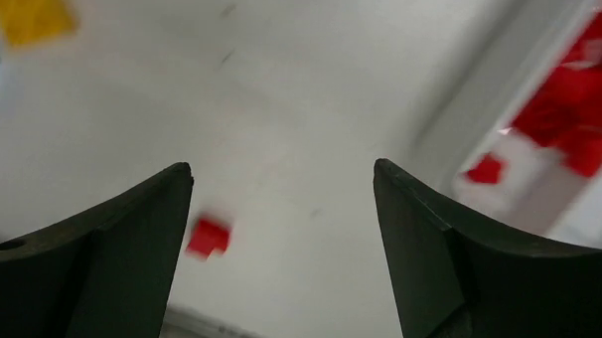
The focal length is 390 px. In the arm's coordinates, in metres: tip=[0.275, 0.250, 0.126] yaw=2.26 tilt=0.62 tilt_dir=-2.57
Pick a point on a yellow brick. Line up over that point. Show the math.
Yellow brick: pixel (30, 8)
Going straight down, the gripper lands at: (274, 108)
Gap right in the picture ≈ -0.129 m
Gap up in the picture ≈ 0.064 m
Picture right, in the arm's axes = (cos(yaw), sin(yaw)) = (cos(2.26), sin(2.26)) = (-0.636, 0.772)
Picture up, in the arm's axes = (-sin(yaw), cos(yaw)) = (-0.772, -0.636)
Move = gap right × picture right + gap up × picture up = -0.129 × (-0.636, 0.772) + 0.064 × (-0.772, -0.636) = (0.033, -0.140) m
Goal = tip + move = (0.275, 0.250) + (0.033, -0.140) = (0.308, 0.110) m
Length of the move = √(0.033² + (-0.140)²) = 0.144 m
Lined up before moving (within 0.02 m)? 0.144 ≥ 0.02, so no
